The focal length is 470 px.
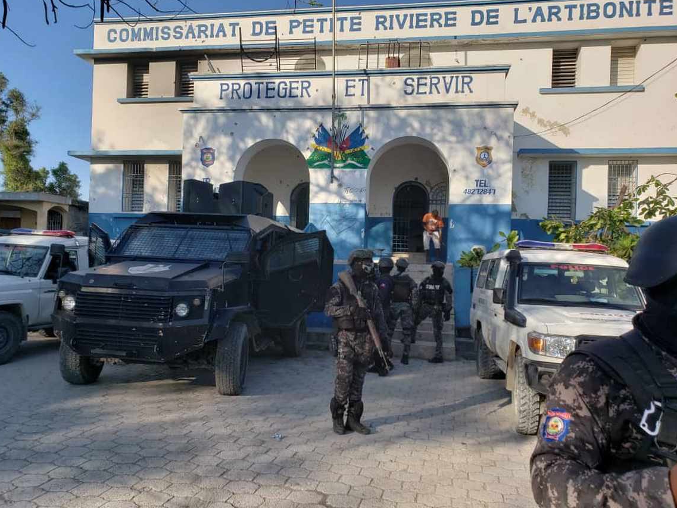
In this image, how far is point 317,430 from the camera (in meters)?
4.57

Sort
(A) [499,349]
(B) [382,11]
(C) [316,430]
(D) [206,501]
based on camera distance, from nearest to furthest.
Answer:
(D) [206,501], (C) [316,430], (A) [499,349], (B) [382,11]

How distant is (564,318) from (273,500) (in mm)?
3037

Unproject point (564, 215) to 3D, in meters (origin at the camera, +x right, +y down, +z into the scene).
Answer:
(6.34, -1.09, 13.40)

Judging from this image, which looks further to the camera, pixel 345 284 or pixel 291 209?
pixel 291 209

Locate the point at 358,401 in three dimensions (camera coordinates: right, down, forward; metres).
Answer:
(0.19, 1.41, 4.54)

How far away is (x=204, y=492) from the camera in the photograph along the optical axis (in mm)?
3249

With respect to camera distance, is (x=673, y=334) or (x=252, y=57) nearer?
(x=673, y=334)

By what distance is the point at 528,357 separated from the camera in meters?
4.46

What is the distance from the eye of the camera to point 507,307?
520 centimetres

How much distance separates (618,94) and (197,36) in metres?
12.6

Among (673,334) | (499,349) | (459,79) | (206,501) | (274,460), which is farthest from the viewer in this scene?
(459,79)

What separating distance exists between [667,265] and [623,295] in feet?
14.8

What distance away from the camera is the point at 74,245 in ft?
27.0

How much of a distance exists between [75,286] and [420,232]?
423 inches

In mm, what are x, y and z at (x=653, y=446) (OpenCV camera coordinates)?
(796, 487, 1213)

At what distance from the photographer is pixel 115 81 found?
1549 centimetres

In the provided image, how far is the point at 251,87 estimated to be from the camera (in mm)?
12724

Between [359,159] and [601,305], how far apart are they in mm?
7952

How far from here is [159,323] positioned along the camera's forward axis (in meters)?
4.99

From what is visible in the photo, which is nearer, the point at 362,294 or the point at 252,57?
the point at 362,294

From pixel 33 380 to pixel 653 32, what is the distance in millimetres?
15986

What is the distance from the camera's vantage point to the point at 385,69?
39.6 ft
